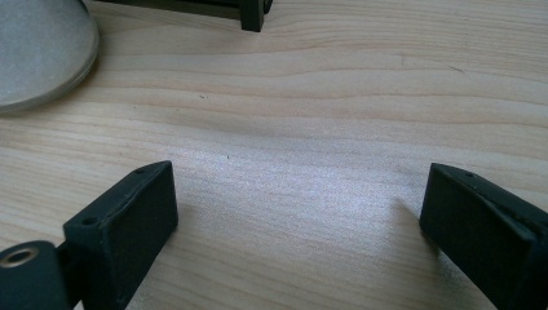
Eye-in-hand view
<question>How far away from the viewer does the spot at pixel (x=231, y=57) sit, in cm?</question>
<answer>7 cm</answer>
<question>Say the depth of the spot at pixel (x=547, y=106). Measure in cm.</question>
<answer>6 cm</answer>
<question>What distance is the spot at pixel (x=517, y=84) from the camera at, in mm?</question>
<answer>68 mm</answer>
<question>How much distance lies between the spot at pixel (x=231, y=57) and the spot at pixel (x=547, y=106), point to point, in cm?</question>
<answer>8 cm</answer>
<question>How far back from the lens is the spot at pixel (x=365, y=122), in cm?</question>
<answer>6 cm</answer>
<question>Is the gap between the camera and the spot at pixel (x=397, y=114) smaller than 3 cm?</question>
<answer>Nope</answer>
